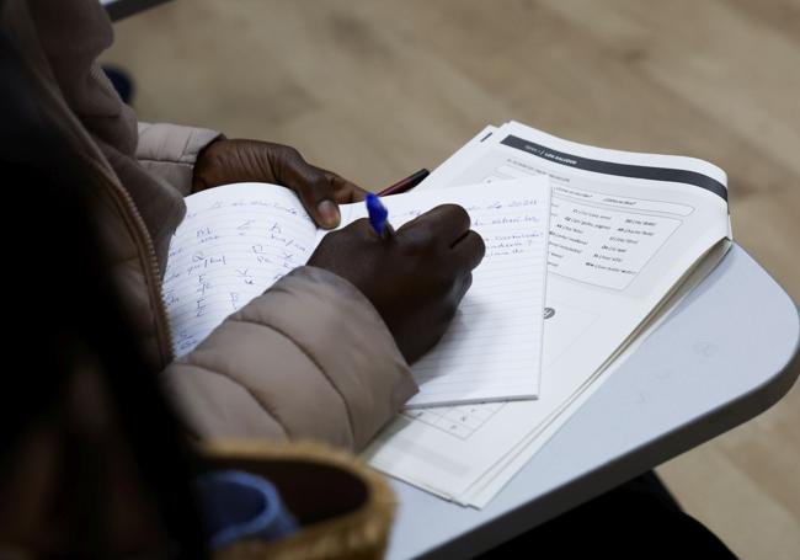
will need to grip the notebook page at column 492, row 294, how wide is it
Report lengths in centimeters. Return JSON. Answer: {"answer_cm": 14.6}
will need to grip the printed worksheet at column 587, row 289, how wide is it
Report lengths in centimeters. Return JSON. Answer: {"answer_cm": 18.2}
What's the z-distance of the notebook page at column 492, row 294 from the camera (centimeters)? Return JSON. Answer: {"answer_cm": 111.1}
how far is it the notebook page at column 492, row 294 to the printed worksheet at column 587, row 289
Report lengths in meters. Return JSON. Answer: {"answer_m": 0.064}
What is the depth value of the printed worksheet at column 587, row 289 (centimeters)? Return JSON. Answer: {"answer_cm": 110.5}
